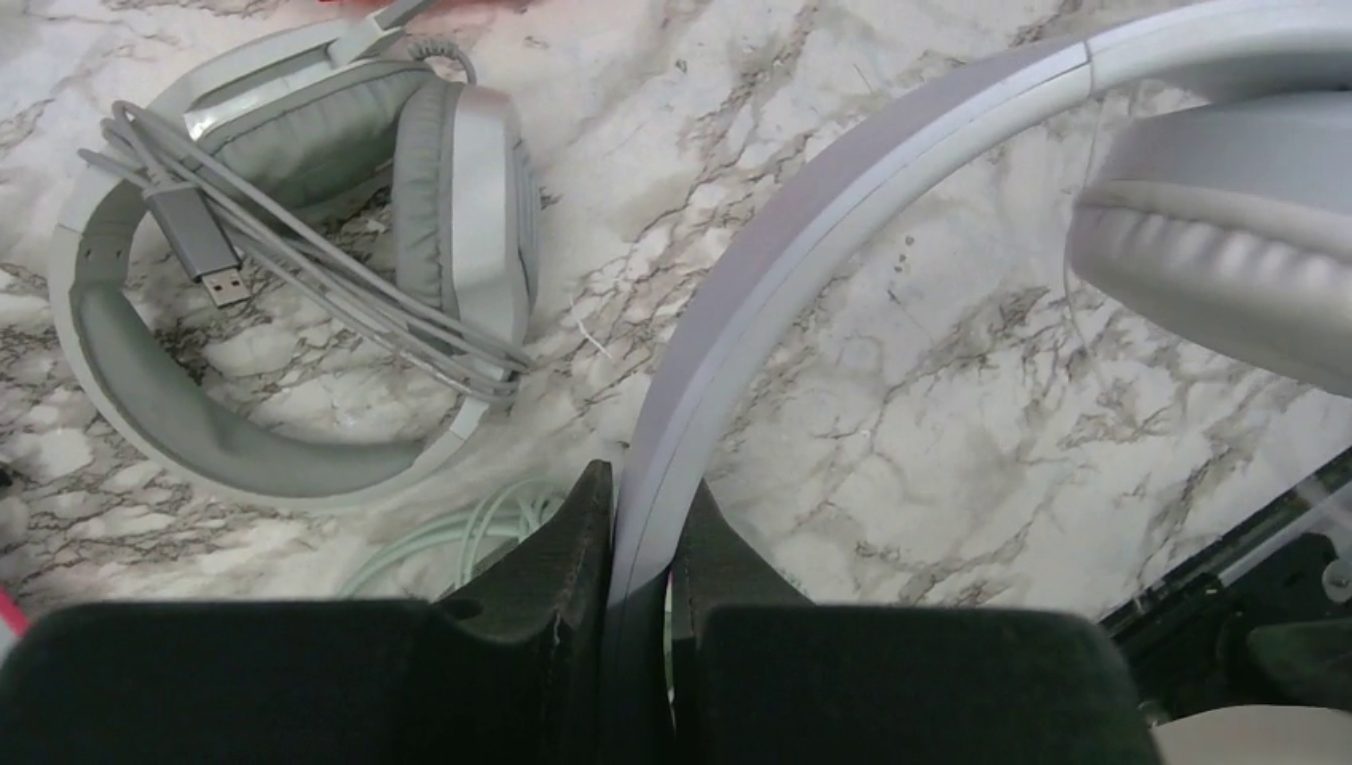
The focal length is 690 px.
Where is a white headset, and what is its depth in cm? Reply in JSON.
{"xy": [302, 120], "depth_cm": 25.1}
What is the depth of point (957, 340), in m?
0.419
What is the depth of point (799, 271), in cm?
8.4
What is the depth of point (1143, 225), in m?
0.104
